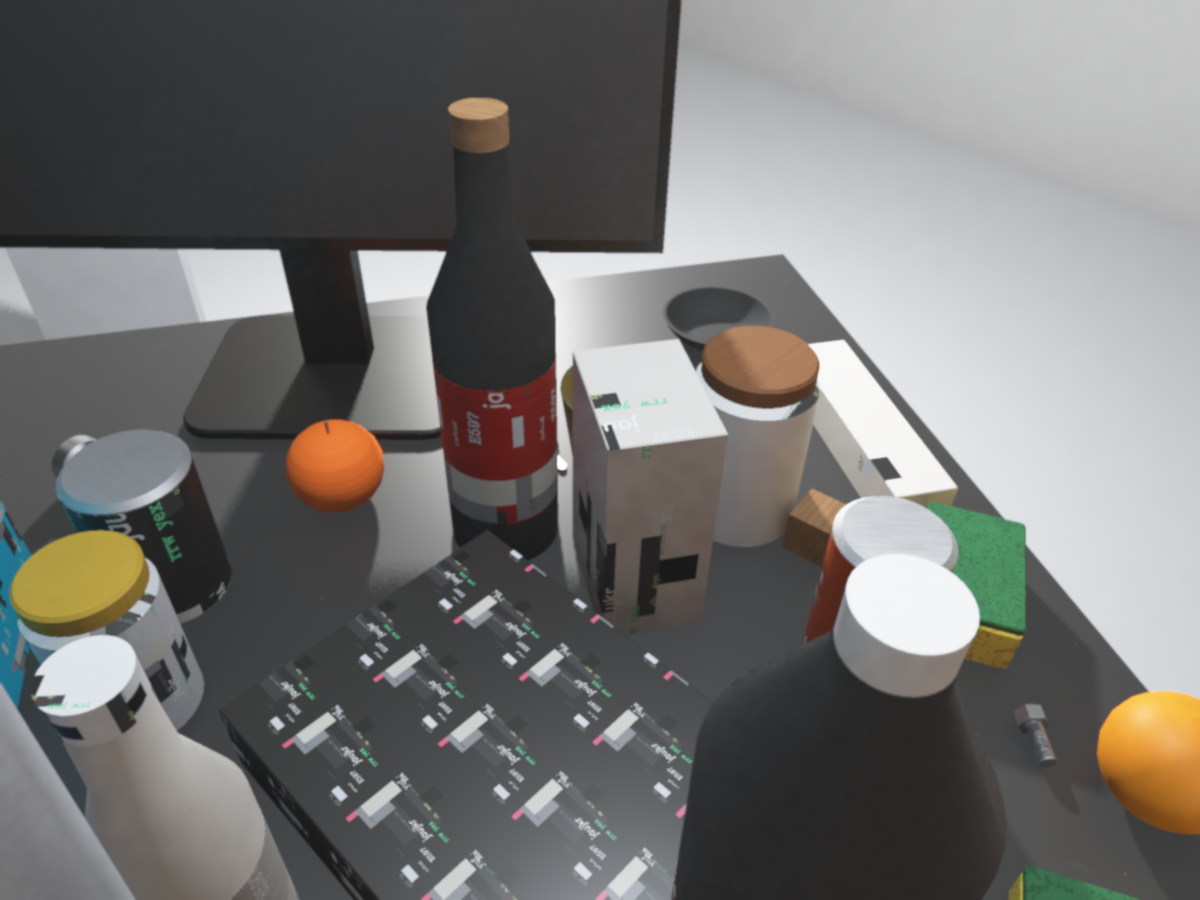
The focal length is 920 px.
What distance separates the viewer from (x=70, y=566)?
1.548 ft

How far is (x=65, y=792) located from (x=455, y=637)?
1.155 ft

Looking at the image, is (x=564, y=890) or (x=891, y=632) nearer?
(x=891, y=632)

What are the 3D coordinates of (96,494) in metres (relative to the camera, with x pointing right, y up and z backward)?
(-0.286, -0.025, -0.523)

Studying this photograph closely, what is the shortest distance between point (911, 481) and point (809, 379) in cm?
13.8

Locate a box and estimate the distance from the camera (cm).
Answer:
(873, 434), 69.1 cm

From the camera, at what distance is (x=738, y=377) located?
1.872 ft

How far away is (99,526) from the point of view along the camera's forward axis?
523mm

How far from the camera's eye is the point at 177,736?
1.062ft

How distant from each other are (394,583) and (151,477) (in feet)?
0.547

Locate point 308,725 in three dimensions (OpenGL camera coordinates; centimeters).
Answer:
(-15.1, -14.3, -47.8)

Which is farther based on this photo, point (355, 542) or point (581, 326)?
point (581, 326)

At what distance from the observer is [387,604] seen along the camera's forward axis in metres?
0.539

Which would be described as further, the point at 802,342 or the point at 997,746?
the point at 802,342

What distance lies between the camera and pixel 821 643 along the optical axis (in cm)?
23.9

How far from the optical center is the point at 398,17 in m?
0.603

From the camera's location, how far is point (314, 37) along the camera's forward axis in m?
0.610

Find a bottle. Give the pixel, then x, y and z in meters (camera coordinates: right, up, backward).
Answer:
(155, 784), at (-0.151, -0.114, -0.313)

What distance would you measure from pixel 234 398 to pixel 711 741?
60.5 centimetres
